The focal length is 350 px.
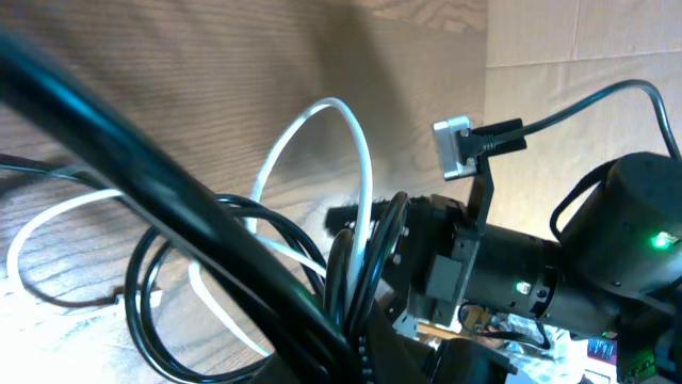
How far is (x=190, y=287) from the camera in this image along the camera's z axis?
0.244m

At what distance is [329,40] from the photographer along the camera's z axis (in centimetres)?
33.6

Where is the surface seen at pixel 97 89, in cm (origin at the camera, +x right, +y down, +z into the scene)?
(-13.2, -5.6, 18.4)

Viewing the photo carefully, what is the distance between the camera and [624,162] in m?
0.181

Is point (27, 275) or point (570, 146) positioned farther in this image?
point (570, 146)

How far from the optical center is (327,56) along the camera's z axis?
0.337 m

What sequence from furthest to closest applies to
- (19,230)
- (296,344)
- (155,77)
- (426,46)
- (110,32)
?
(426,46)
(155,77)
(110,32)
(19,230)
(296,344)

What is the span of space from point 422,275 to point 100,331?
195 millimetres

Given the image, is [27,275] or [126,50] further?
[126,50]

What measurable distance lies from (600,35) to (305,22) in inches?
26.56

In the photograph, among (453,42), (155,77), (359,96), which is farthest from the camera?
(453,42)

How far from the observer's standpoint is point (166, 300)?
23.1 cm

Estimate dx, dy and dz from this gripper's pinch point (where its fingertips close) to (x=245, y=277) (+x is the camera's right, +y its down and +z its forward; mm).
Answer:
(-15, -20, -39)

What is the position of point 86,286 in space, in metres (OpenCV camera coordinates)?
(-0.143, 0.052, 0.191)

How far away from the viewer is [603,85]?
27.42 inches

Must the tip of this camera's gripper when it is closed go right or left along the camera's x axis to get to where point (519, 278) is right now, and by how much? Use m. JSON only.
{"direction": "right", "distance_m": 0.112}

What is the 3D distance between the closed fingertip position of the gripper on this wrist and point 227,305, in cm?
20.5

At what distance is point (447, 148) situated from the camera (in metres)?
0.220

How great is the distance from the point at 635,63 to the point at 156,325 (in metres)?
0.879

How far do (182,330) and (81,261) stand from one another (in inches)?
3.39

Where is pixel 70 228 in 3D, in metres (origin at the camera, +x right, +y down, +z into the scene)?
(-0.145, 0.019, 0.182)

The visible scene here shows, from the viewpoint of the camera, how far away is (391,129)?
0.461 meters

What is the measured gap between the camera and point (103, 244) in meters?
0.196

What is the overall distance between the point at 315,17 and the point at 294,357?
31.9 cm

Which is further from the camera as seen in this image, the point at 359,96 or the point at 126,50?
the point at 359,96

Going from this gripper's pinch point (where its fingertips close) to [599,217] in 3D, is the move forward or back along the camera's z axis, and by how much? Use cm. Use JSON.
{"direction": "forward", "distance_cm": 8.6}

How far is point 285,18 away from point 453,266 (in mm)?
234
